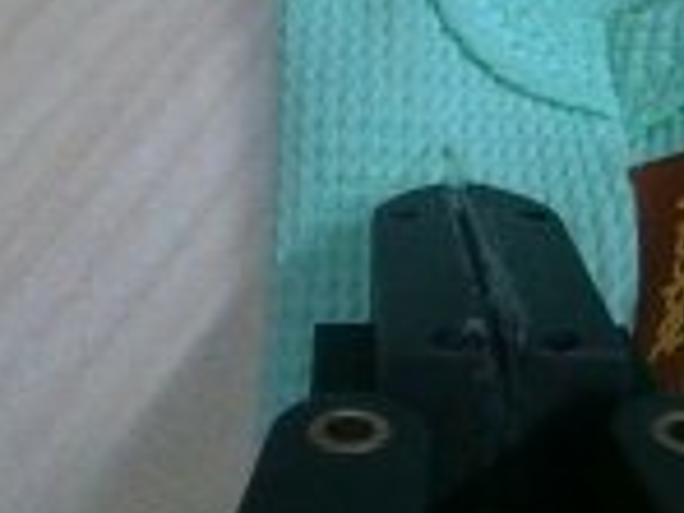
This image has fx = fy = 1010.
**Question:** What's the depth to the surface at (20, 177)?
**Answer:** 4.7 inches

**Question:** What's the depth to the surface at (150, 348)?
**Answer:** 4.5 inches

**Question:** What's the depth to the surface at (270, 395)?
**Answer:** 4.4 inches

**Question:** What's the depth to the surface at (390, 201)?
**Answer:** 3.7 inches

